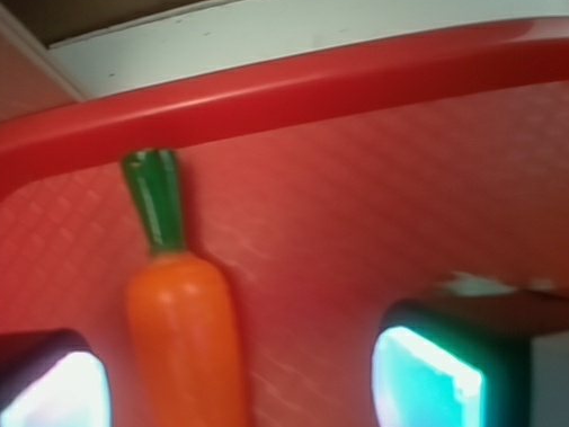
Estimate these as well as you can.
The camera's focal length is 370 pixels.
Operator: Of the two, the point at [525, 184] and the point at [178, 328], which is closest to the camera?
Robot: That's the point at [178, 328].
Operator: How far off is the point at [72, 214] from whoever took this picture (metres)?
Robot: Somewhere near 0.138 m.
Operator: Quick one: depth of the point at [189, 265] (metres)?
Robot: Roughly 0.117 m.
Operator: Report the depth value at the point at [369, 132]. (Unit: metres)
Robot: Somewhere near 0.142 m.
Operator: How far is the point at [104, 220] from me, looking through this camera (metres)?
Robot: The depth is 0.137 m.
Operator: What distance is the point at [508, 114] from the camera at (metres)?
Robot: I'd estimate 0.143 m.
